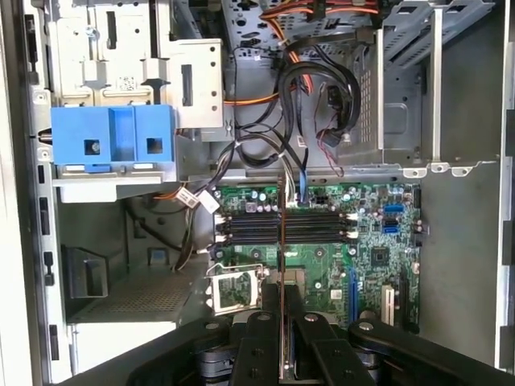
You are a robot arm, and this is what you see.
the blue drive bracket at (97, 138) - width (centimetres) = 3.9
